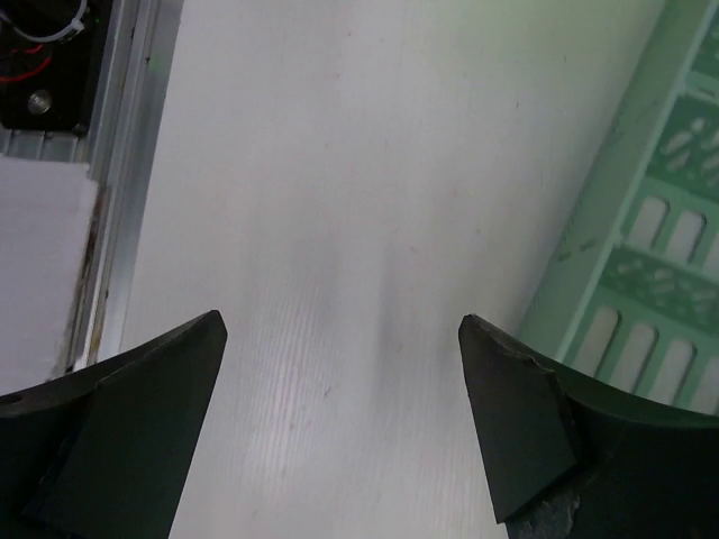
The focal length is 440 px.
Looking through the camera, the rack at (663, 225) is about 28 cm away.
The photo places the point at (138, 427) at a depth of 9 cm.
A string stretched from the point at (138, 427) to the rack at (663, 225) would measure 31 cm.
